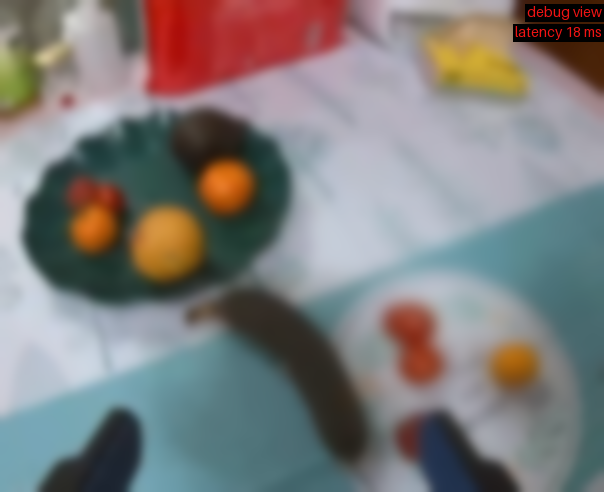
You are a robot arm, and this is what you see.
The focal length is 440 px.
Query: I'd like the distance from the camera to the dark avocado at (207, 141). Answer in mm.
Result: It's roughly 375 mm from the lens.
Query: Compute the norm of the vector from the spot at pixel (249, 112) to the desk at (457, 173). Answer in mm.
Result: 238 mm or so.
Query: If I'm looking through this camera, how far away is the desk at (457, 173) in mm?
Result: It's about 437 mm away.
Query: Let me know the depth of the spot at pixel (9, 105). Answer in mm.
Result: I'd estimate 470 mm.
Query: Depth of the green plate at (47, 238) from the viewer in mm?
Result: Maybe 339 mm.
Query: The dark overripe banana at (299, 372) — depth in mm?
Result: Roughly 265 mm from the viewpoint.
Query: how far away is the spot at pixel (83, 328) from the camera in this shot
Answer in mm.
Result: Somewhere near 303 mm.
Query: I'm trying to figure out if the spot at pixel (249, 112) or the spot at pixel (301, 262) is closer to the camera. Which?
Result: The closer one is the spot at pixel (301, 262).
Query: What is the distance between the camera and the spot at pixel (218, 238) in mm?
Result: 358 mm or so.
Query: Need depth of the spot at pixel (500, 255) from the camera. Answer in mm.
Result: About 369 mm.
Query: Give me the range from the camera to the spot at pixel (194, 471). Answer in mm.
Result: Looks like 242 mm.
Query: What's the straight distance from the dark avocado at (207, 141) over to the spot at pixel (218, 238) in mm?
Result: ~89 mm
